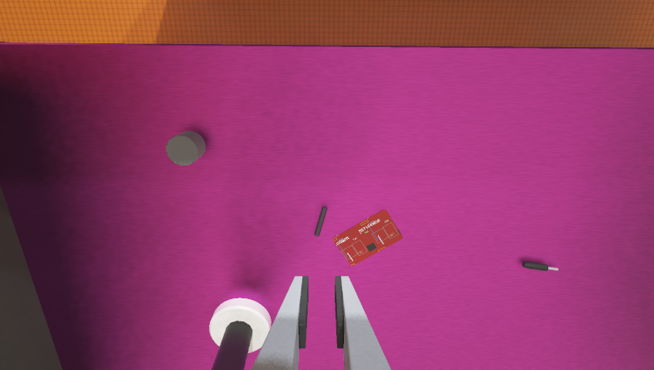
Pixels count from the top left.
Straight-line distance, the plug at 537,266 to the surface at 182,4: 1206 mm.
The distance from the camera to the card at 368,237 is 476 mm.
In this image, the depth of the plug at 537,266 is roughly 489 mm.
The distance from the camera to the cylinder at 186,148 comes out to 398 mm.
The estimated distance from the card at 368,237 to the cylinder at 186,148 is 264 mm.
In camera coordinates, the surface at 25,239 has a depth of 466 mm.
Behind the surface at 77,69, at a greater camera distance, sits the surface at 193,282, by 101 mm.
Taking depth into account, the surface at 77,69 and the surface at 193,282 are 310 mm apart.
